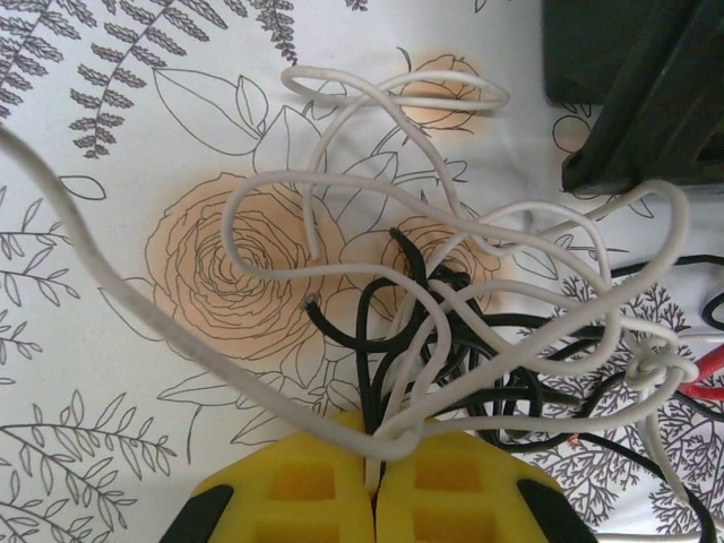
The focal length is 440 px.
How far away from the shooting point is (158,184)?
9.0 cm

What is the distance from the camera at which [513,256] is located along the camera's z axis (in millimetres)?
99

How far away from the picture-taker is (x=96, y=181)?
8.9cm

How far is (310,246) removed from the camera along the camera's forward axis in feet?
0.305

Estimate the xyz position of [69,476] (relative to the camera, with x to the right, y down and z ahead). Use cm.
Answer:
(-5.9, 4.1, 8.7)

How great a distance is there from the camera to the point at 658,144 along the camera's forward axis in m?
0.064

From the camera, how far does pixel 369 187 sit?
0.302ft

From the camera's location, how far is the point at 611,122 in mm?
63

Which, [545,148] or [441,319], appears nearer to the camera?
[441,319]

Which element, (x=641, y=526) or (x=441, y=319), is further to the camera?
(x=641, y=526)

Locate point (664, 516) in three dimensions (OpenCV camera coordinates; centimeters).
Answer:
(7.0, 5.7, 10.2)

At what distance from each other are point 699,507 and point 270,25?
14.5 centimetres

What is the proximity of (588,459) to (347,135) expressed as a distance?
91 mm

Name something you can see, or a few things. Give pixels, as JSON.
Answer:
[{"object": "white cable", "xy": [120, 287]}]

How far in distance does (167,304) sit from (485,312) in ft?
0.221

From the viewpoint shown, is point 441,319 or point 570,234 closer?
point 441,319

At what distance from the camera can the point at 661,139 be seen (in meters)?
0.063

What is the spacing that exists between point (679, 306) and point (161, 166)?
12.1 centimetres
